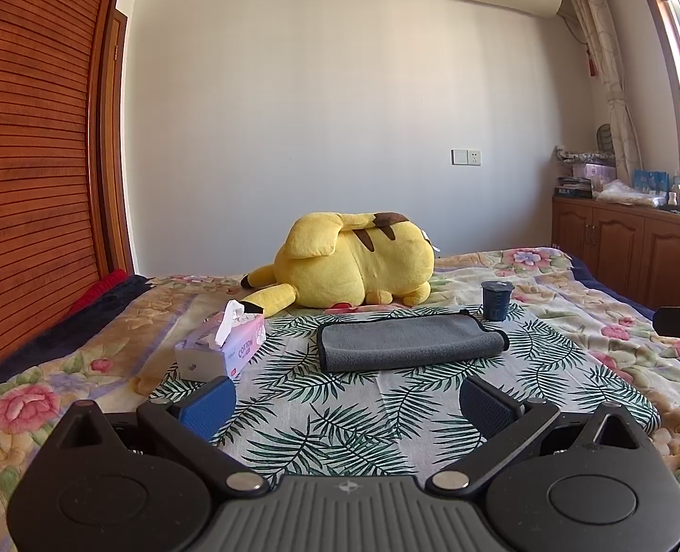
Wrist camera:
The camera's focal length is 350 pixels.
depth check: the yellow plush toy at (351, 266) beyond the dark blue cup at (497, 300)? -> yes
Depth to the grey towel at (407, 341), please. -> Relative to the camera, the grey towel at (407, 341) sits at a depth of 51.1 centimeters.
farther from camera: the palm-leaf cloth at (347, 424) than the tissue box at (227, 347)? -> no
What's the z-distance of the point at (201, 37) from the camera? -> The point at (201, 37) sits 141.5 centimeters from the camera.
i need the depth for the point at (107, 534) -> The range from the camera to the point at (107, 534) is 3.6 centimeters.
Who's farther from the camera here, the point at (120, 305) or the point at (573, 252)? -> Depth comparison of the point at (120, 305) and the point at (573, 252): the farther is the point at (573, 252).
